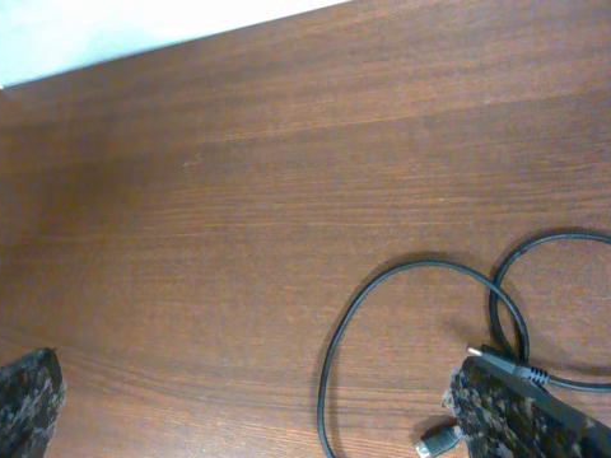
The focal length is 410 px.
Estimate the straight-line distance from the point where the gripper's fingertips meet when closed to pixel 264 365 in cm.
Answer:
29.6

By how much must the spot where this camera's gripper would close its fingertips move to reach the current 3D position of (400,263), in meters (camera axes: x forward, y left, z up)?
(0.269, -0.090, 0.004)

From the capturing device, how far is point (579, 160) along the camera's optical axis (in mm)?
346

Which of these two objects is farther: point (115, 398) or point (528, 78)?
point (115, 398)

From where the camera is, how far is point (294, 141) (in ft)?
1.401

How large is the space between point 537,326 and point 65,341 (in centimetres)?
46.8

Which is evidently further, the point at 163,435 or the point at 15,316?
the point at 15,316

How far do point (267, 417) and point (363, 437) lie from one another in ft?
0.274

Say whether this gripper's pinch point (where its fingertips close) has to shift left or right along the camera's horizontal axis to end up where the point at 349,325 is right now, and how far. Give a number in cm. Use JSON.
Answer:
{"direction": "right", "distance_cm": 4.7}

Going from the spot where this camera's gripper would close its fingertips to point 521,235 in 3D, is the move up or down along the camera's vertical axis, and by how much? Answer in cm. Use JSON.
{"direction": "up", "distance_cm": 2.8}

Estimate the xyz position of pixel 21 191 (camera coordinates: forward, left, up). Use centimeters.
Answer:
(53.8, 39.7, 5.3)

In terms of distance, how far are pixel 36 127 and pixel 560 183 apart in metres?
0.640

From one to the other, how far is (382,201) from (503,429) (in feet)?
1.008

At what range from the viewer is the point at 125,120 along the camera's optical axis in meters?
0.511

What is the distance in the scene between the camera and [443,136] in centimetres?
38.3

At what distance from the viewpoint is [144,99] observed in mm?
510

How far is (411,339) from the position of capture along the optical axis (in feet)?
1.135

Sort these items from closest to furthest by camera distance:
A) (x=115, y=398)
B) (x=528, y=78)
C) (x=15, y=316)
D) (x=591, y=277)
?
1. (x=591, y=277)
2. (x=528, y=78)
3. (x=115, y=398)
4. (x=15, y=316)

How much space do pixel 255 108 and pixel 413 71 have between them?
0.545ft

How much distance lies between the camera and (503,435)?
0.085 meters

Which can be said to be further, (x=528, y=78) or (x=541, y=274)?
(x=528, y=78)

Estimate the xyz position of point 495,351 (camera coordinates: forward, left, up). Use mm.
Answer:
(326, -143, -93)

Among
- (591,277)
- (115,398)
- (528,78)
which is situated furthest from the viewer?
(115,398)

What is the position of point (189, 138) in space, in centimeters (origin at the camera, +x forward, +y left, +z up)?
(47.1, 13.6, 10.6)

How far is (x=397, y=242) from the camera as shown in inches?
14.56

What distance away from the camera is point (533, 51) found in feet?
1.245

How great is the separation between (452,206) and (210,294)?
0.240 m
